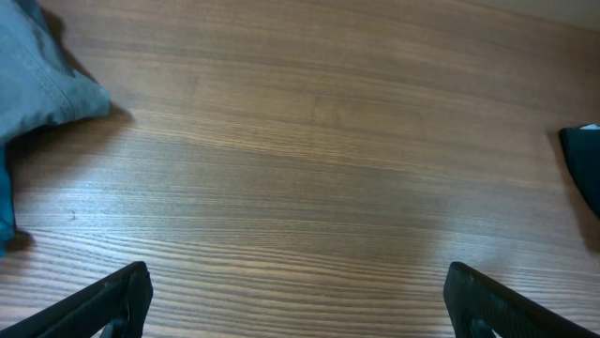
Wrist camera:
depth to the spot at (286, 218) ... 0.364 metres
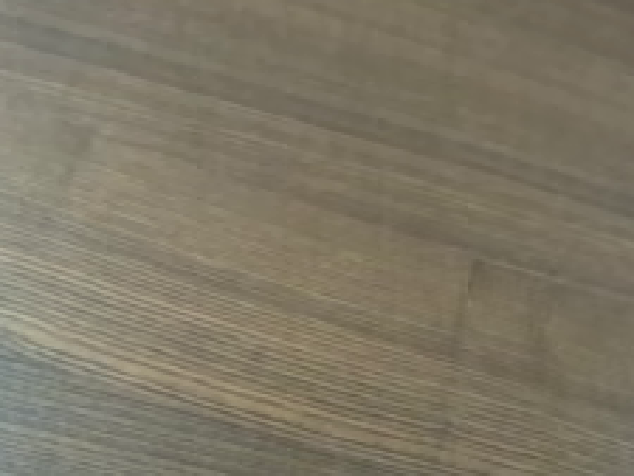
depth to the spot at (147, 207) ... 0.352 metres
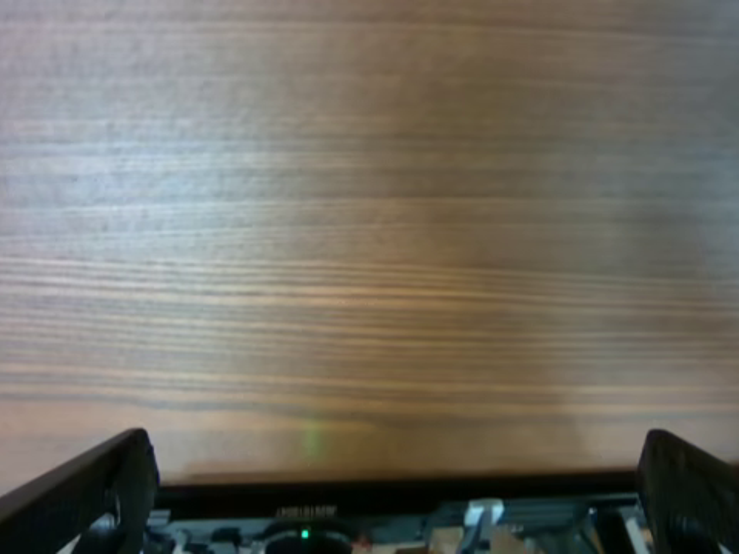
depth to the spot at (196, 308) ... 0.240 metres
